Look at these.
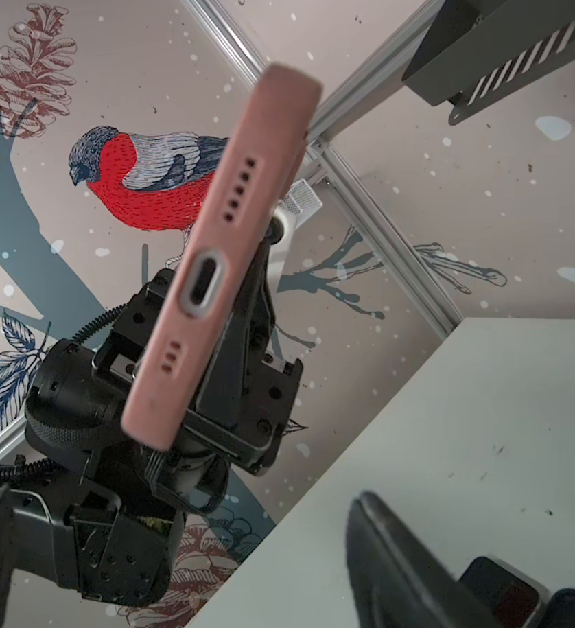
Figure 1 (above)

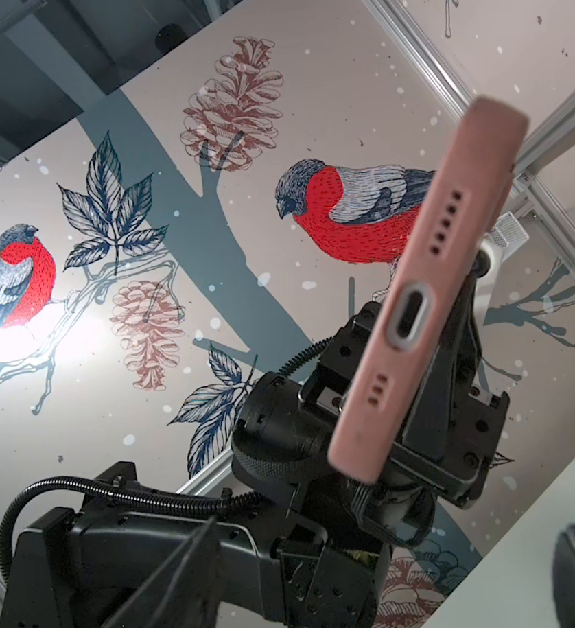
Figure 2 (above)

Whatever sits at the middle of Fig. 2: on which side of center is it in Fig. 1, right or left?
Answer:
left
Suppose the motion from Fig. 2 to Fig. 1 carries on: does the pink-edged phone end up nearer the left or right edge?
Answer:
left
